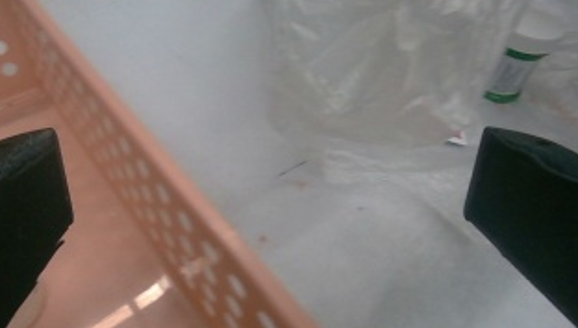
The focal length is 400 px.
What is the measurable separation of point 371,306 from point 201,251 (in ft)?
0.33

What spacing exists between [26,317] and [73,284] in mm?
24

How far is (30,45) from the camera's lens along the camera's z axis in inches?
8.77

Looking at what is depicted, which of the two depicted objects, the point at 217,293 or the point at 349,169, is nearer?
the point at 217,293

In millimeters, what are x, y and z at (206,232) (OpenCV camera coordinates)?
(-27, 22, 127)

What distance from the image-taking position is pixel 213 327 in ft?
0.56

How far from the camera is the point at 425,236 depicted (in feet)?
0.75

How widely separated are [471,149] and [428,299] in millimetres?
115

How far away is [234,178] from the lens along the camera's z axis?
0.783 ft

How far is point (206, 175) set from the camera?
238 mm

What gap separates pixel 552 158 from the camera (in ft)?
0.24

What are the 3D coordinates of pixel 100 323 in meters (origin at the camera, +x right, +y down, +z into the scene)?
(-0.086, 0.073, 0.175)

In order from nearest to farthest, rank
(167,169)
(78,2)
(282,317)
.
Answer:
(282,317), (167,169), (78,2)

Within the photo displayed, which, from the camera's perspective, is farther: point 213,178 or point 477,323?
point 213,178

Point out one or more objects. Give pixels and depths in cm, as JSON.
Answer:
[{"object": "bare white tabletop", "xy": [226, 75], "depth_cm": 29.7}, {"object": "bottle", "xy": [515, 71], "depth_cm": 29.3}]

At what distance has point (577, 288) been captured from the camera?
2.63 inches

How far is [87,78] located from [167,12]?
207mm

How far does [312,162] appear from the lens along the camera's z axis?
0.25 metres
